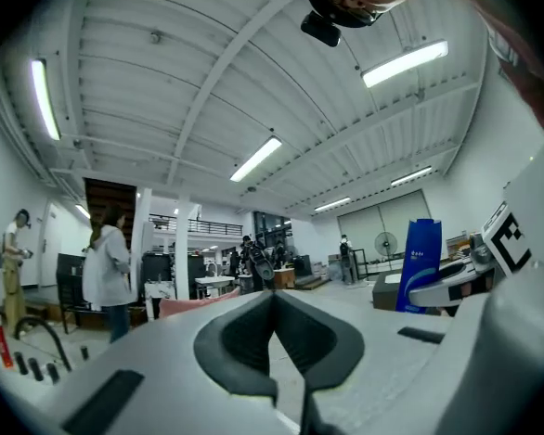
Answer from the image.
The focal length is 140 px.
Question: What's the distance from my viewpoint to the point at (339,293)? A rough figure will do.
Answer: About 3.1 m.

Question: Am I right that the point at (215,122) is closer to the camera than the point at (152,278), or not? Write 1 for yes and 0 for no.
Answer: 1

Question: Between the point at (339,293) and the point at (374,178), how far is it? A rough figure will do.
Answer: About 3.1 m.

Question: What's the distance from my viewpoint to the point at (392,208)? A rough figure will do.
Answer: About 3.9 m.

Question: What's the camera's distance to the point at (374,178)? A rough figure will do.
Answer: About 3.1 m.

